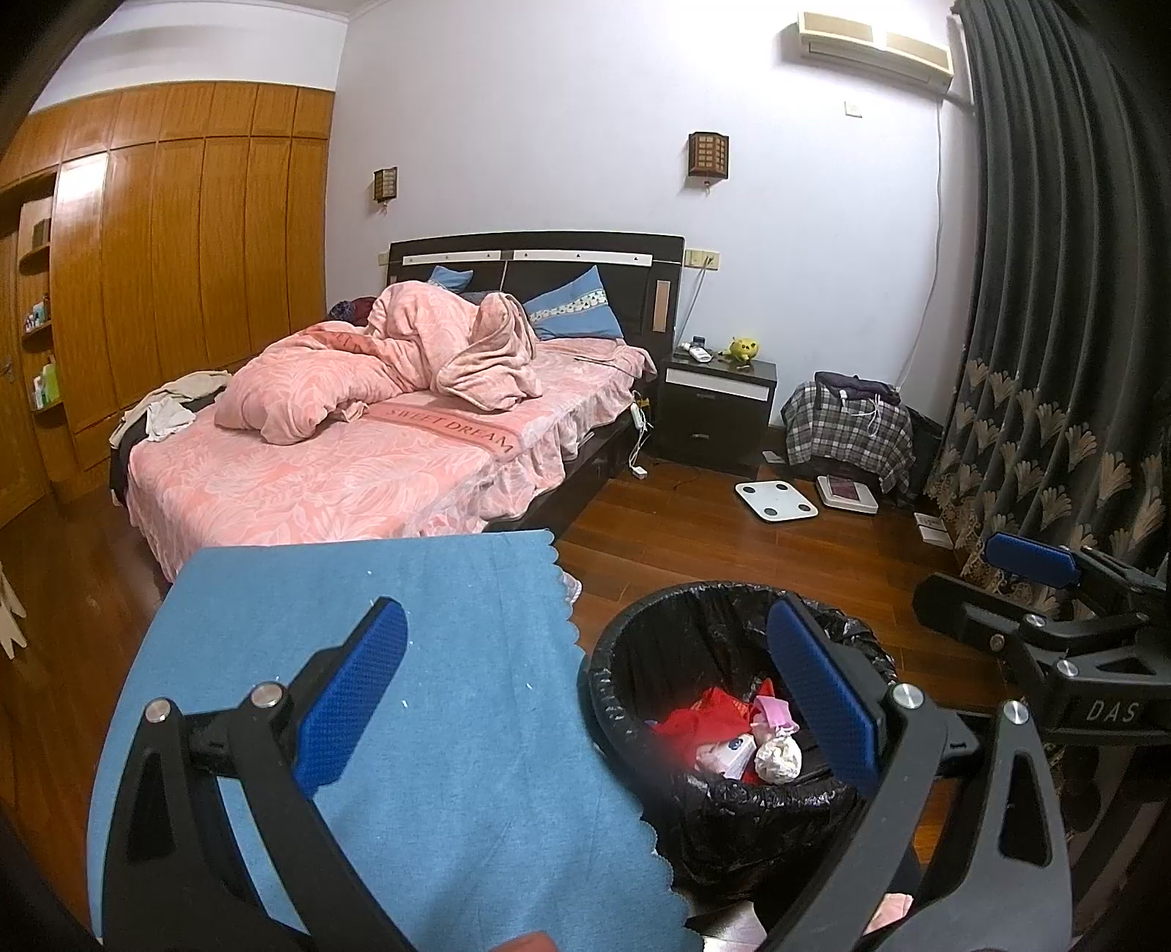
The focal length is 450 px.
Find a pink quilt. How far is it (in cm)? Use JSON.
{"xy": [312, 378], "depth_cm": 98.5}
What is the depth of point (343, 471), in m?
0.875
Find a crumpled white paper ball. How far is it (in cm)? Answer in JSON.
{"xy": [778, 759], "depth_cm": 38.9}
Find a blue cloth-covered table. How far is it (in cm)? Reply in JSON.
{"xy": [440, 660], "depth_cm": 42.9}
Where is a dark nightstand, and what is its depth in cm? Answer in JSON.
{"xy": [718, 403], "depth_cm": 187.3}
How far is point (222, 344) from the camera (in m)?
2.257
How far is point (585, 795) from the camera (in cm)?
30.8
